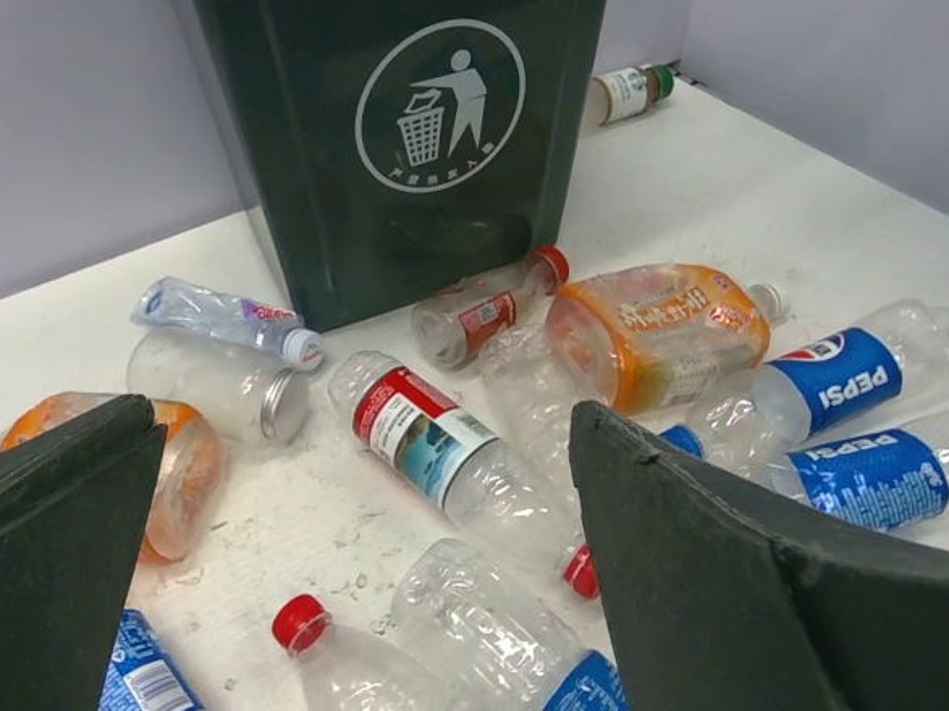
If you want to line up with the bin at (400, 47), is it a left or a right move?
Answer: right
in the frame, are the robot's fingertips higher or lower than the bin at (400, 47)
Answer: lower
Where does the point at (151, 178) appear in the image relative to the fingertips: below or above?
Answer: above
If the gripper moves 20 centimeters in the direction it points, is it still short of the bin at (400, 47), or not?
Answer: yes
